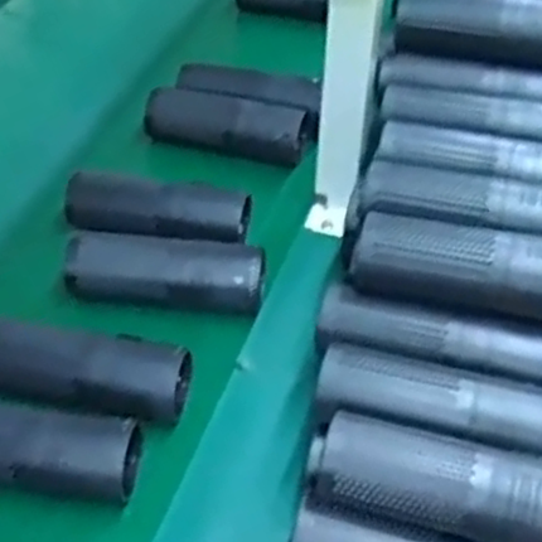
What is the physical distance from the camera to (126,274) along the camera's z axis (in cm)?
73.0

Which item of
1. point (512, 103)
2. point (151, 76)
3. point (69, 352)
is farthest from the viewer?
point (151, 76)

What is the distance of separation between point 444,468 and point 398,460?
0.085ft

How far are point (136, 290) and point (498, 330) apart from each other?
0.996 feet

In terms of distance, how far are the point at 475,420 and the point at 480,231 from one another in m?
0.130

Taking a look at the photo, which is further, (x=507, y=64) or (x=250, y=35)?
(x=250, y=35)

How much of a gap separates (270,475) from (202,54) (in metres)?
0.723

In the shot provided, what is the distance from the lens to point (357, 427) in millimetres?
529

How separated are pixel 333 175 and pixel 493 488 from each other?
369mm

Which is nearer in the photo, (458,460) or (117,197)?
(458,460)

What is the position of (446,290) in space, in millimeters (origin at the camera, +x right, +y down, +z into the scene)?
(115, 13, 578)

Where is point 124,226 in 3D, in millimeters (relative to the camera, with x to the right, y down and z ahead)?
(-132, -40, 788)

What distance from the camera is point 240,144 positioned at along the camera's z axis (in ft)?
2.958

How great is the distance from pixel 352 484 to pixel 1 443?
243 millimetres

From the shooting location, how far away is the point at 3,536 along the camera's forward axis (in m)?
0.609

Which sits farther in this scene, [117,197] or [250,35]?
[250,35]

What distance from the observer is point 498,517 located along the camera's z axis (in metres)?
0.496

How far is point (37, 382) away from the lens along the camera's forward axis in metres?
0.645

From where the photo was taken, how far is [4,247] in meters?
1.145

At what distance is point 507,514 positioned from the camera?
0.495m

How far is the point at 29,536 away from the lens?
607mm

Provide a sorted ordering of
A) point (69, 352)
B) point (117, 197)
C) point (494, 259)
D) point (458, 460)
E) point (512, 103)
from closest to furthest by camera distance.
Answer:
point (458, 460) < point (494, 259) < point (69, 352) < point (512, 103) < point (117, 197)

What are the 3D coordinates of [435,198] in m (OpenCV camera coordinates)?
(0.116, -0.051, 0.624)
